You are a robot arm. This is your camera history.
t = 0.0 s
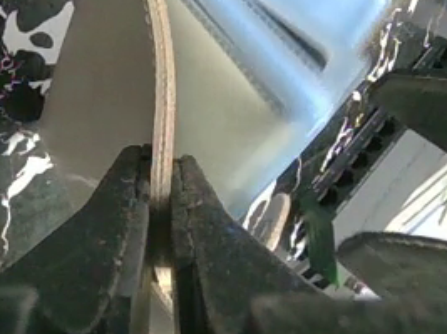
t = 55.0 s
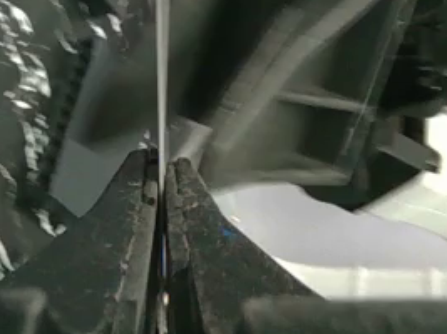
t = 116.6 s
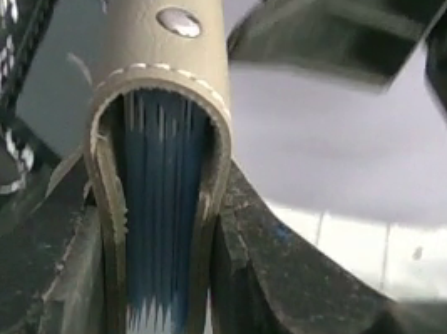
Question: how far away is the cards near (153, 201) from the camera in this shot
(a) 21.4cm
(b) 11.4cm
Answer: b

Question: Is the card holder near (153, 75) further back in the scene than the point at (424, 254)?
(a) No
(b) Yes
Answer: a

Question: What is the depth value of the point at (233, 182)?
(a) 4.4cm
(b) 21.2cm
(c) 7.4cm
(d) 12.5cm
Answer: d

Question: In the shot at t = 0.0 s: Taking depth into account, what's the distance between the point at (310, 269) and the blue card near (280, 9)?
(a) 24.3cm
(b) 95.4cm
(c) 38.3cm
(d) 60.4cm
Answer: c

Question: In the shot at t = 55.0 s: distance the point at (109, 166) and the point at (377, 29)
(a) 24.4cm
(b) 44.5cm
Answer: b

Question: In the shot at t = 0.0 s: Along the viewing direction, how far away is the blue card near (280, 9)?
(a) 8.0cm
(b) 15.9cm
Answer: b

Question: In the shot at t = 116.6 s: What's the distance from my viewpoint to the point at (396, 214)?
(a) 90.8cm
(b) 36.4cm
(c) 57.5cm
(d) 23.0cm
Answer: a

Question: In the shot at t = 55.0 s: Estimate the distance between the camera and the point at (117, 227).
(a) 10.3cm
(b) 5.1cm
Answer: a

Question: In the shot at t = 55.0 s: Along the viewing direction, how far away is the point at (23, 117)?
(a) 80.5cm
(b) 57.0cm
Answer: b

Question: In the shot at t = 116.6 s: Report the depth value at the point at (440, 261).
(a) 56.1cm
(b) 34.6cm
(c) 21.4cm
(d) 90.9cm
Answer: a

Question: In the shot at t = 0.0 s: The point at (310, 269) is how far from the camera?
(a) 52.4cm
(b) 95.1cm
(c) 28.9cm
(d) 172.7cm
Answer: a

